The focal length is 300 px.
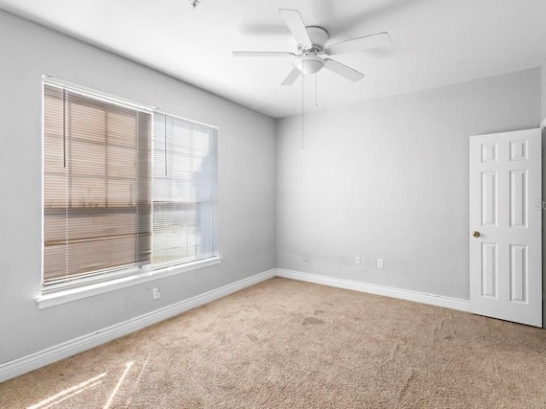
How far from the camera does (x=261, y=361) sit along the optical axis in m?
2.48

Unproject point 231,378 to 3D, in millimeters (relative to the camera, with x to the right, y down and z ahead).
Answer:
(-305, 1308, 2259)

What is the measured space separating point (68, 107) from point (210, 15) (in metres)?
1.48

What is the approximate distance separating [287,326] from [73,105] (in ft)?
9.56

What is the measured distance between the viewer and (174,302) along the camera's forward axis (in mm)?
3513

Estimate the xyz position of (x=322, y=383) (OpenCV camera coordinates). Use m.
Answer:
(0.37, 1.31, 2.17)

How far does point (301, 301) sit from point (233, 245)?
1245 mm

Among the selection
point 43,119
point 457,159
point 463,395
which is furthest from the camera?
point 457,159

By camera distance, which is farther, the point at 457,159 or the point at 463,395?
the point at 457,159

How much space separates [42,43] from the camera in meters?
2.50

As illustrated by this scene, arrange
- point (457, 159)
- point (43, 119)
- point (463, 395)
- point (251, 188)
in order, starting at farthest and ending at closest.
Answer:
1. point (251, 188)
2. point (457, 159)
3. point (43, 119)
4. point (463, 395)

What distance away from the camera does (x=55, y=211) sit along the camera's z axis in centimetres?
260

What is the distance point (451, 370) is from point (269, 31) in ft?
10.2

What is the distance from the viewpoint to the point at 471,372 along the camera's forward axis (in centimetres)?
226

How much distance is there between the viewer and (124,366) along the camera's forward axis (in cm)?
246

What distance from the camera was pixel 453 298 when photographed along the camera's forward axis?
11.7ft

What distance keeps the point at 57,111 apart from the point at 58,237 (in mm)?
1065

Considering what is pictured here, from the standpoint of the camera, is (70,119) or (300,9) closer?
(300,9)

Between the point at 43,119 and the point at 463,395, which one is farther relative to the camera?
the point at 43,119

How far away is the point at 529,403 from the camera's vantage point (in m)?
1.90

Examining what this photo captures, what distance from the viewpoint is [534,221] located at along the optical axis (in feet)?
9.86

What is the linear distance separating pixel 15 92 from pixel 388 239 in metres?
4.15

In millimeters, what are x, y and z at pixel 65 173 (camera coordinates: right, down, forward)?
(-1780, -264, 2658)
